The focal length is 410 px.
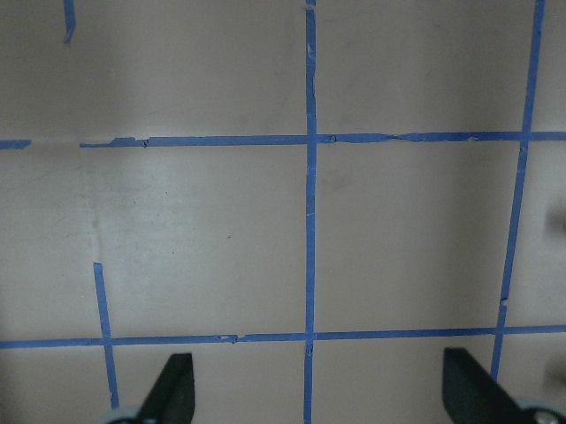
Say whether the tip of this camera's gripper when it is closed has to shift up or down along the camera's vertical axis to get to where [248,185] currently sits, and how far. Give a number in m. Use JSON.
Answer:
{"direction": "up", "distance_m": 0.089}

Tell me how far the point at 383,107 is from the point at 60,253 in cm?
39.4

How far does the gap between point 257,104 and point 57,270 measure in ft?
0.973

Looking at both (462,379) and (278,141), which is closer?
(462,379)

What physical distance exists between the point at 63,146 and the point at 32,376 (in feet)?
0.957

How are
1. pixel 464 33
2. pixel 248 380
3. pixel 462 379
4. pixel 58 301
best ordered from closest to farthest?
pixel 462 379, pixel 464 33, pixel 58 301, pixel 248 380

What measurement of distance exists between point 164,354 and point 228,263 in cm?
14.3

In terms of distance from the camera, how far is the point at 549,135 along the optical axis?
0.452 meters

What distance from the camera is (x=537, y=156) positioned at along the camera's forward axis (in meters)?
0.458

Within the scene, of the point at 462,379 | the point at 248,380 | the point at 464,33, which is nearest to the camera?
the point at 462,379

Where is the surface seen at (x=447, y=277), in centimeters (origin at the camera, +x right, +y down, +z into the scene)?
(19.6, 7.7, 49.2)

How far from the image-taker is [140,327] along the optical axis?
492 mm

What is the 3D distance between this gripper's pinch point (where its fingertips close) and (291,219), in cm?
31.0

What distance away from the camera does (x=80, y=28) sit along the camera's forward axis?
0.408m

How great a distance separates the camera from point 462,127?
1.465 ft

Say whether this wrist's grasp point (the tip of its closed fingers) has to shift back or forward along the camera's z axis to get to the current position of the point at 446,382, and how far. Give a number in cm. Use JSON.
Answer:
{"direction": "back", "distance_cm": 1.8}

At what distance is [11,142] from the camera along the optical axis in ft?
1.425

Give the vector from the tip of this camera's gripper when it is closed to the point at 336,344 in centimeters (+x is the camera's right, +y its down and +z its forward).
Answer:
(5.3, 10.4, 34.8)

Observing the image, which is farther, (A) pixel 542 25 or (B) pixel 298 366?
(B) pixel 298 366

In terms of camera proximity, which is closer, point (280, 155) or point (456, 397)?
point (456, 397)

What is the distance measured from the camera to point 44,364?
1.642ft

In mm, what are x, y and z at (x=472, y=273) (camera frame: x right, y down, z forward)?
(226, 72, 493)

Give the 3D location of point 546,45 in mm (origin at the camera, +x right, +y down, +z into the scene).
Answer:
(275, -176, 427)

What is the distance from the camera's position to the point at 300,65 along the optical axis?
42.4 cm

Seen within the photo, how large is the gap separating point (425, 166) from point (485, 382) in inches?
14.40

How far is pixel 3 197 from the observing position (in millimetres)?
448

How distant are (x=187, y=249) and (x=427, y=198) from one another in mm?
280
